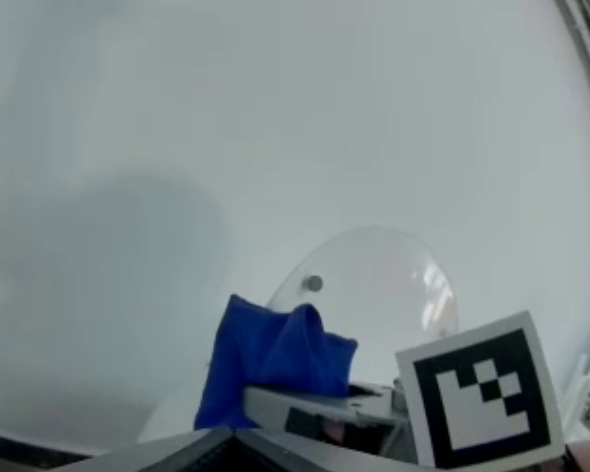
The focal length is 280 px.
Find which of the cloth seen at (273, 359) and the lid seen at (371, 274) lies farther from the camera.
the lid
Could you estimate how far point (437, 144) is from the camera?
76.2cm
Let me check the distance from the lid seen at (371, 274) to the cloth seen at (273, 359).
16.7cm
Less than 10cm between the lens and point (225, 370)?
nope
